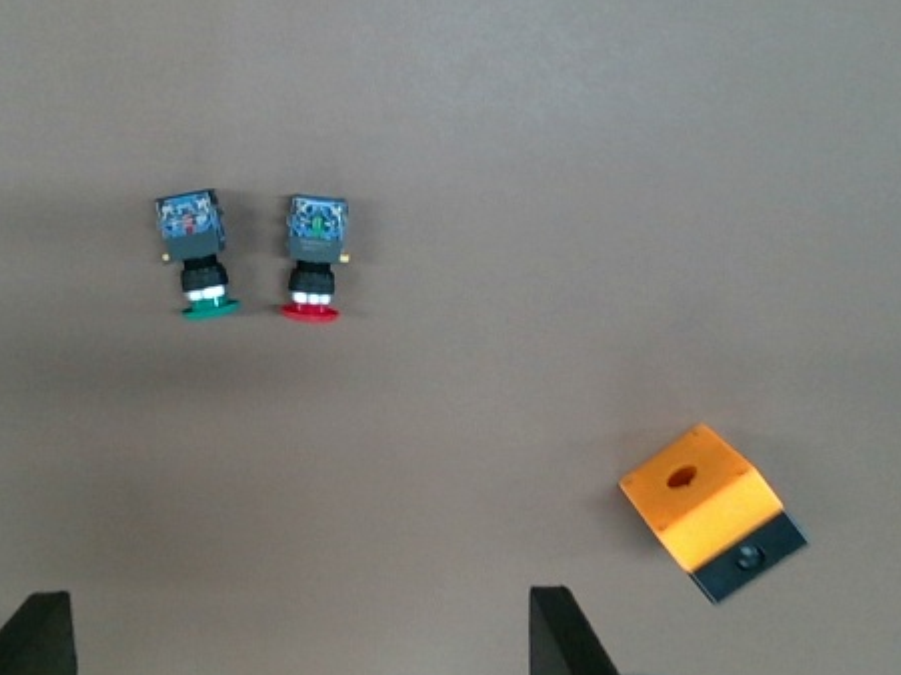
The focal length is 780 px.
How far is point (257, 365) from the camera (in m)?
0.523
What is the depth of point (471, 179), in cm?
49.0
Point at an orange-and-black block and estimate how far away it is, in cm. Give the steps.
Position in the image: (701, 497)
Edge pixels: (665, 547), (761, 475)
Span in the image = √((761 − 665)² + (547 − 475)²) = 120 px
Real span ≈ 7.2 cm
Depth = focal length × real span ÷ span in the image = 780 × 7.2 ÷ 120 = 46.8 cm
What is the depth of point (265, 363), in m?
0.523
